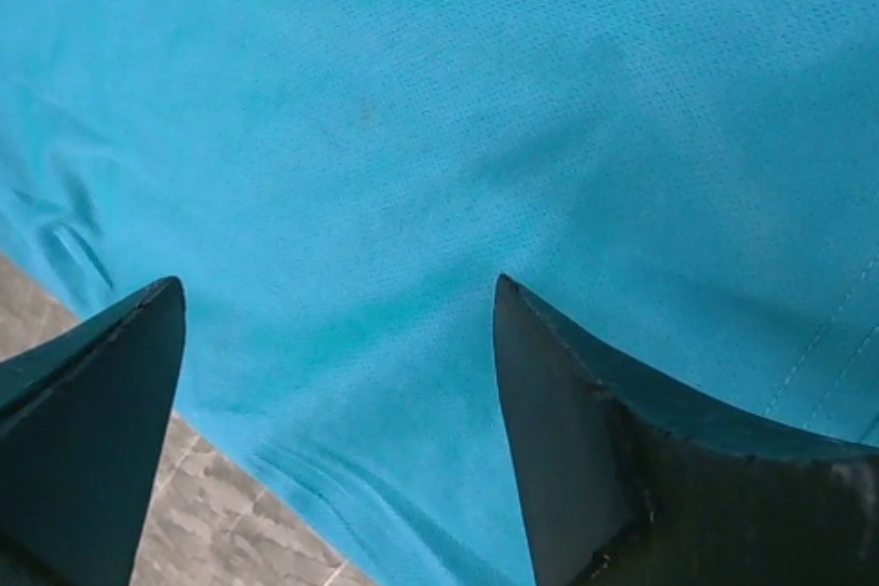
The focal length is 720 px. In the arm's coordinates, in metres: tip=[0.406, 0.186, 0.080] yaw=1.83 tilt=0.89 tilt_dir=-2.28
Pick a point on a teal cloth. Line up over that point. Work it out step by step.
Teal cloth: at (336, 51)
Going straight down, the gripper lands at: (477, 239)
Error right in the image ~ -0.047 m
Error up in the image ~ 0.053 m
Image right, in the arm's axes = (cos(yaw), sin(yaw)) = (cos(1.83), sin(1.83)) = (-0.256, 0.967)
Image up, in the arm's axes = (-sin(yaw), cos(yaw)) = (-0.967, -0.256)
Move = error right * image right + error up * image up = -0.047 * (-0.256, 0.967) + 0.053 * (-0.967, -0.256) = (-0.039, -0.059) m
Target = tip + move = (0.406, 0.186) + (-0.039, -0.059) = (0.367, 0.127) m
Distance to move = sqrt((-0.039)**2 + (-0.059)**2) = 0.071 m
Lined up to begin with (within 0.02 m)? 0.071 >= 0.02, so no
